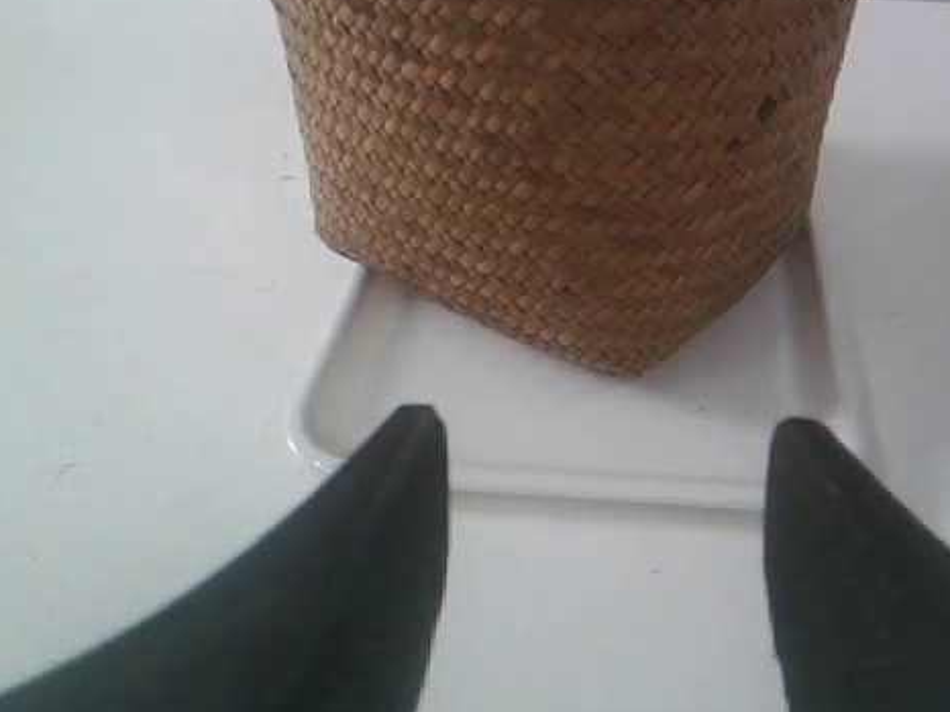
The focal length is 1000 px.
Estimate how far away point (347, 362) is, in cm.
36.0
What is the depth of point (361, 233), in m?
0.33
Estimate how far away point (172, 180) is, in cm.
44.5
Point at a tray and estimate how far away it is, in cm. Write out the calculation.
Pixel: (543, 427)
Edges: (294, 414), (837, 365)
Size in pixels = √((837 - 294)² + (414 - 365)²) = 545 px
Physical size ≈ 18.7 cm
Depth = focal length × physical size / size in pixels = 1000 × 18.7 / 545 = 34.3 cm
